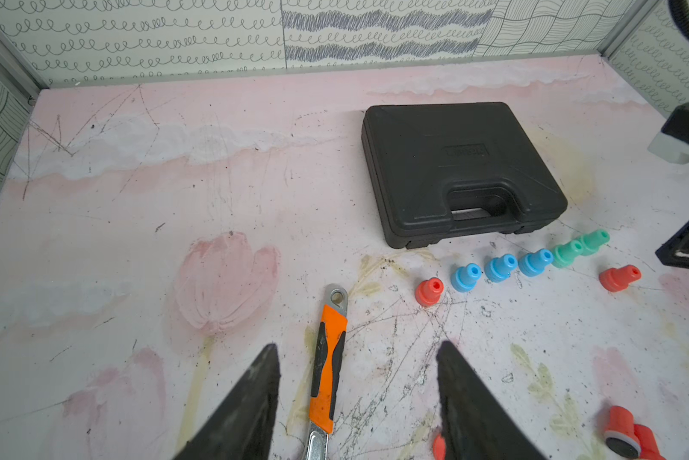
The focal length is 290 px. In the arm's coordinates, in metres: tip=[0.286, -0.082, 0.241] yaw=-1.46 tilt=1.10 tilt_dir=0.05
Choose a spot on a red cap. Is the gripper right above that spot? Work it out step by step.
Red cap: pixel (616, 279)
Where the gripper would land: (333, 398)
Gap right in the picture ≈ 0.351 m
Gap up in the picture ≈ 0.117 m
Picture right, in the arm's axes = (cos(yaw), sin(yaw)) = (cos(-1.46), sin(-1.46)) = (0.111, -0.994)
Picture up, in the arm's axes = (-sin(yaw), cos(yaw)) = (0.994, 0.111)
Move = gap right · picture right + gap up · picture up = 0.351 · (0.111, -0.994) + 0.117 · (0.994, 0.111) = (0.155, -0.336) m
Goal = tip + move = (0.286, -0.082) + (0.155, -0.336) = (0.441, -0.418) m
Distance to move = √(0.155² + (-0.336)²) = 0.370 m
Lined up (within 0.02 m)? 0.370 ≥ 0.02, so no
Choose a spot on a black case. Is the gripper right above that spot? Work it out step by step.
Black case: pixel (454, 155)
Where the gripper would land: (333, 398)
Gap right in the picture ≈ 0.142 m
Gap up in the picture ≈ 0.242 m
Picture right, in the arm's axes = (cos(yaw), sin(yaw)) = (cos(-1.46), sin(-1.46)) = (0.111, -0.994)
Picture up, in the arm's axes = (-sin(yaw), cos(yaw)) = (0.994, 0.111)
Move = gap right · picture right + gap up · picture up = 0.142 · (0.111, -0.994) + 0.242 · (0.994, 0.111) = (0.256, -0.114) m
Goal = tip + move = (0.286, -0.082) + (0.256, -0.114) = (0.542, -0.196) m
Distance to move = √(0.256² + (-0.114)²) = 0.280 m
Lined up (within 0.02 m)? 0.280 ≥ 0.02, so no
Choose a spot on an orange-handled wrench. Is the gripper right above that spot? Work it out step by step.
Orange-handled wrench: pixel (334, 314)
Where the gripper would land: (333, 398)
Gap right in the picture ≈ -0.001 m
Gap up in the picture ≈ 0.069 m
Picture right, in the arm's axes = (cos(yaw), sin(yaw)) = (cos(-1.46), sin(-1.46)) = (0.111, -0.994)
Picture up, in the arm's axes = (-sin(yaw), cos(yaw)) = (0.994, 0.111)
Move = gap right · picture right + gap up · picture up = -0.001 · (0.111, -0.994) + 0.069 · (0.994, 0.111) = (0.068, 0.009) m
Goal = tip + move = (0.286, -0.082) + (0.068, 0.009) = (0.354, -0.073) m
Distance to move = √(0.068² + 0.009²) = 0.069 m
Lined up (within 0.02 m)? 0.069 ≥ 0.02, so no
